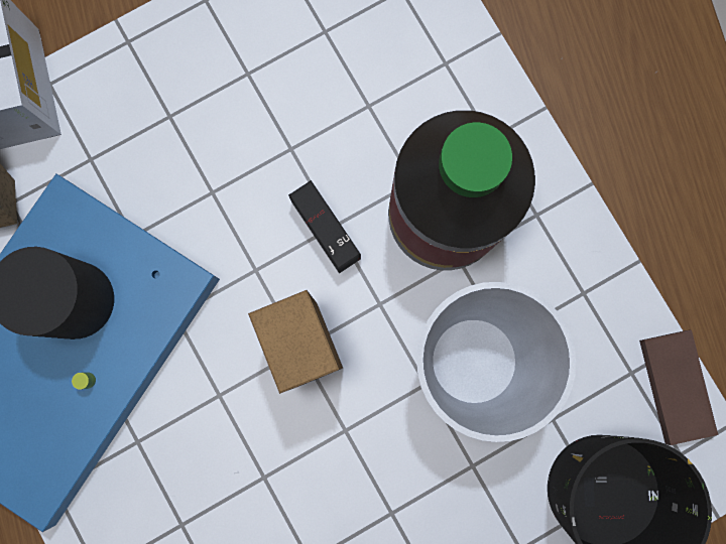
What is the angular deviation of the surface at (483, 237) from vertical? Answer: Approximately 37°
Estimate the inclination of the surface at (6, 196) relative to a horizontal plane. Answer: Approximately 90°
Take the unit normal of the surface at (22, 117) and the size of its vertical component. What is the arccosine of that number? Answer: Approximately 90°
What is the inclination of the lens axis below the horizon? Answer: Approximately 84°
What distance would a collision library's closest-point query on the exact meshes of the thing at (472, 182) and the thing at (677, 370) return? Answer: Approximately 10 cm
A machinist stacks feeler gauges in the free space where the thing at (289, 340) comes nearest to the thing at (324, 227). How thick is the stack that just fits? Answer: Approximately 2 cm
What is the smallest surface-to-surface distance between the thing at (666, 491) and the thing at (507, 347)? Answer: Approximately 3 cm
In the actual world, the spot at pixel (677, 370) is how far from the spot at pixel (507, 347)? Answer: Approximately 10 cm
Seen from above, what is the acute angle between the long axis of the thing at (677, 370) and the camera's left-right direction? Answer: Approximately 78°
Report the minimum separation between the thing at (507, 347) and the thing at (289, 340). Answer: Approximately 4 cm
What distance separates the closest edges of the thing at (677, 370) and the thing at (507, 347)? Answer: Approximately 7 cm
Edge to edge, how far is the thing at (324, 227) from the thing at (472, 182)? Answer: Approximately 2 cm
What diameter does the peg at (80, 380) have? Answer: Approximately 1 cm
